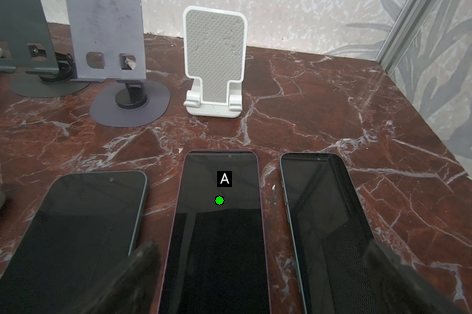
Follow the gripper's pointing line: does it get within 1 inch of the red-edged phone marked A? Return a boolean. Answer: False
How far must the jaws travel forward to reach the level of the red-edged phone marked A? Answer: Approx. 2.8 inches.
